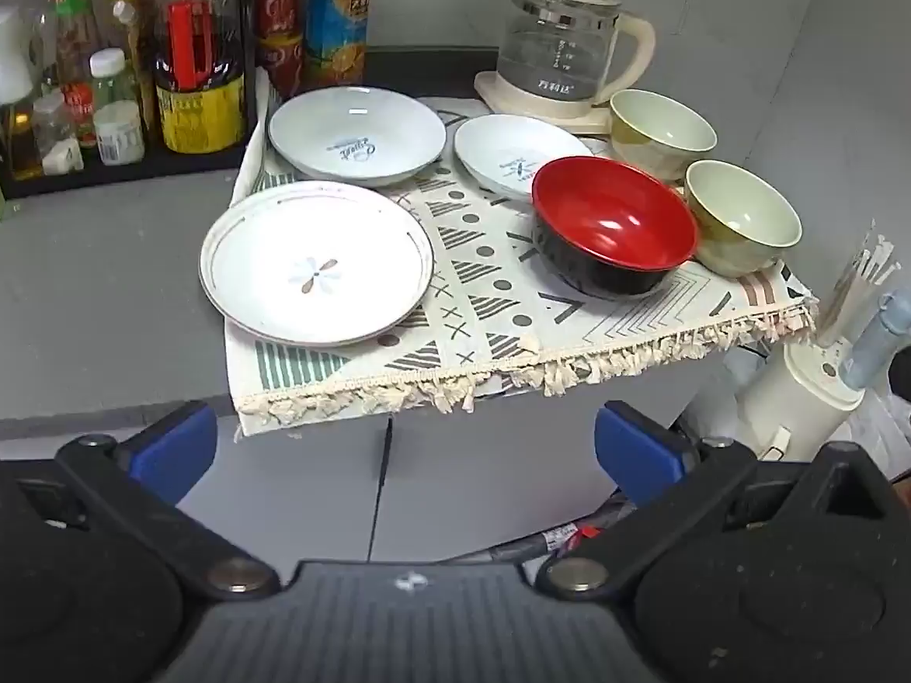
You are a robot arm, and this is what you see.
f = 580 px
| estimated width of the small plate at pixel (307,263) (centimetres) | 20 |
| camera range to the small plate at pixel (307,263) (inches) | 20 |
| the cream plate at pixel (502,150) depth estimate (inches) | 27 |
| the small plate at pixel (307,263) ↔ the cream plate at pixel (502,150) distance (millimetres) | 300 |
